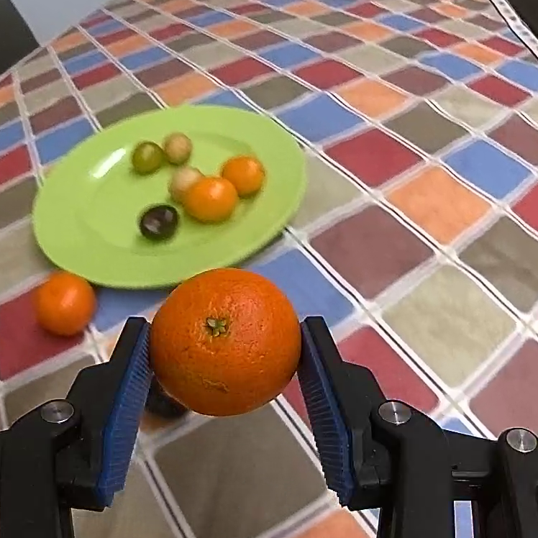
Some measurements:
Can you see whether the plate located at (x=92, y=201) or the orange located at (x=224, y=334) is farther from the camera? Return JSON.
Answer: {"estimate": "plate"}
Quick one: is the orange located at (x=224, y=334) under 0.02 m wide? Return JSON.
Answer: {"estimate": false}
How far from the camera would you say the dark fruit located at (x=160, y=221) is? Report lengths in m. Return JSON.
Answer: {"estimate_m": 0.306}
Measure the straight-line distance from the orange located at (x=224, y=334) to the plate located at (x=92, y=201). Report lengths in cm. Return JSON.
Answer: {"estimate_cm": 28.6}
